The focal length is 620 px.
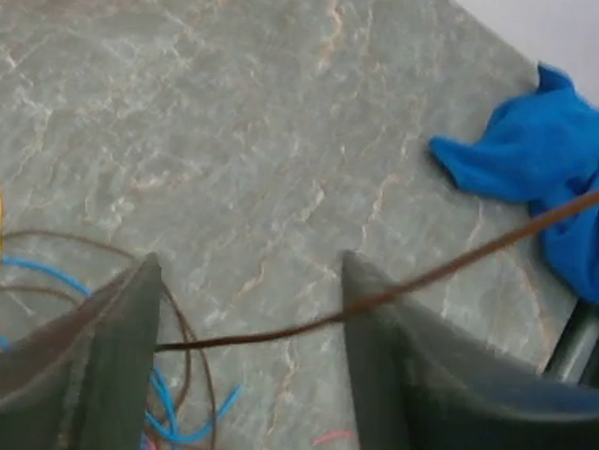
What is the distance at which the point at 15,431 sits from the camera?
0.216 ft

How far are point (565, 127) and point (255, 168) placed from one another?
0.879 ft

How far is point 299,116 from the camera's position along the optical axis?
456mm

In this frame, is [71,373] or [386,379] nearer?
[71,373]

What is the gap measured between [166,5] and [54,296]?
0.873ft

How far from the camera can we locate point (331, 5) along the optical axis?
0.565 m

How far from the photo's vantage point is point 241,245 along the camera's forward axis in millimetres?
367

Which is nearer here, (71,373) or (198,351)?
(71,373)

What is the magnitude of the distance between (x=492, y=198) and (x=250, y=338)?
251 millimetres

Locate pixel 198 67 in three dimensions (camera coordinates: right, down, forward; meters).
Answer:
(-0.074, -0.115, 0.443)

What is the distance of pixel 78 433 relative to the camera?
0.090m

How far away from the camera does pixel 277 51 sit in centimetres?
49.1

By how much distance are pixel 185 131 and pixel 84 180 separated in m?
0.081

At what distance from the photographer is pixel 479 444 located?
69 mm

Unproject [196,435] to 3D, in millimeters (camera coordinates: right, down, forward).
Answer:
(-49, 98, 293)

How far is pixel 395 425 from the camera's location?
10.7 cm

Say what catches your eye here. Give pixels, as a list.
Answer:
- blue rag [572,191]
- brown cable [485,251]

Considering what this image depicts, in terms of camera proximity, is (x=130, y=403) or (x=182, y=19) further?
(x=182, y=19)
